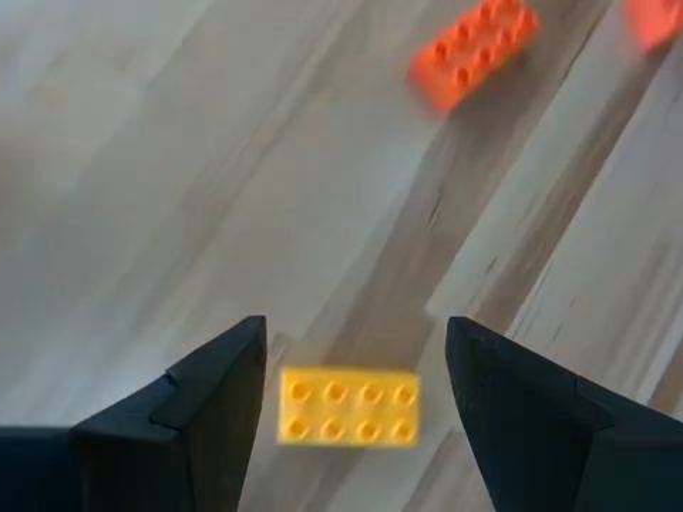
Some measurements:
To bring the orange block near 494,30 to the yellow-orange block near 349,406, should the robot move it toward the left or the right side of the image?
Left.

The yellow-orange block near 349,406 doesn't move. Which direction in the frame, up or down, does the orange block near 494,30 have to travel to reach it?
Down.

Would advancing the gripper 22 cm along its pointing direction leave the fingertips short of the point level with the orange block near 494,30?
Nope.

